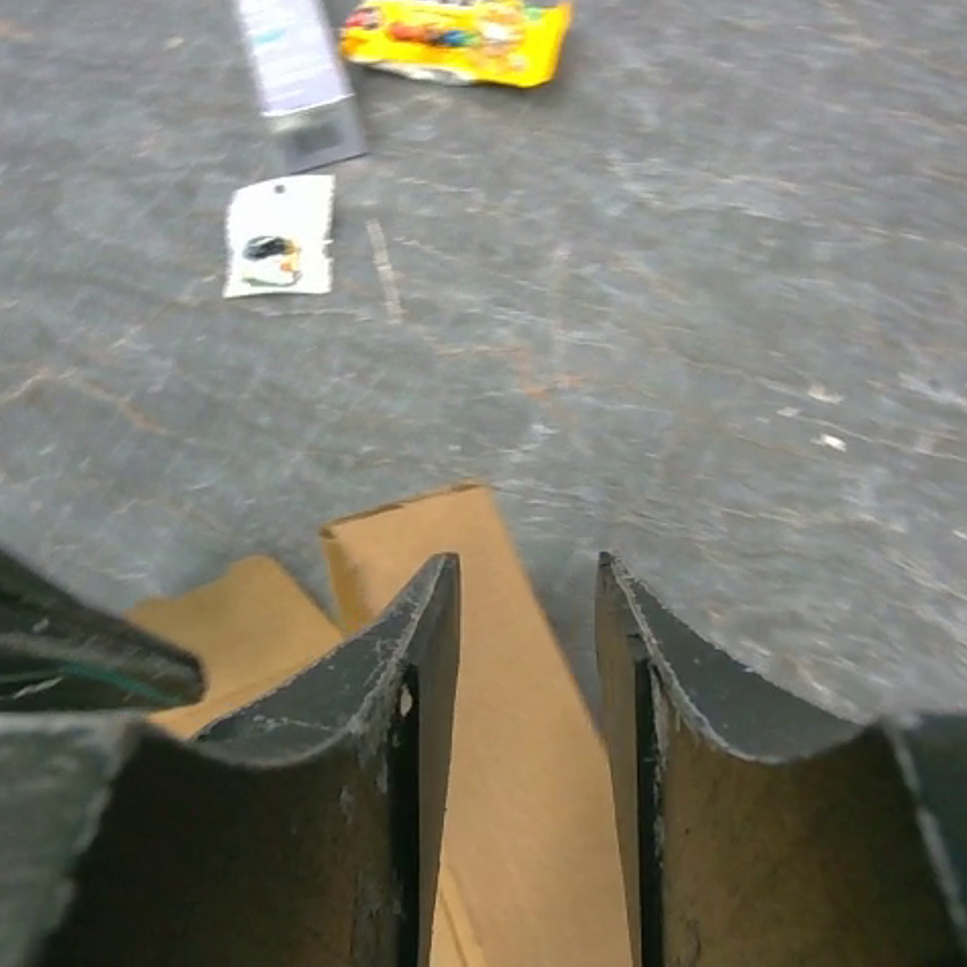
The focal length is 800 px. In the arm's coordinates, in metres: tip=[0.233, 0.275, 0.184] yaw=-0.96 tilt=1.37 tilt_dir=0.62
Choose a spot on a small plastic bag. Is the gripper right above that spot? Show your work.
Small plastic bag: at (281, 218)
Going straight down, the gripper lands at: (540, 678)
Error right in the image ≈ -0.130 m
Error up in the image ≈ 0.251 m
Image right, in the arm's axes = (cos(yaw), sin(yaw)) = (cos(-0.96), sin(-0.96)) = (0.574, -0.819)
Image up, in the arm's axes = (-sin(yaw), cos(yaw)) = (0.819, 0.574)
Move = error right * image right + error up * image up = -0.130 * (0.574, -0.819) + 0.251 * (0.819, 0.574) = (0.131, 0.251) m
New position = tip + move = (0.233, 0.275) + (0.131, 0.251) = (0.364, 0.526) m
Length of the move = sqrt(0.131^2 + 0.251^2) = 0.283 m
Lined up (within 0.02 m)? 0.283 >= 0.02, so no
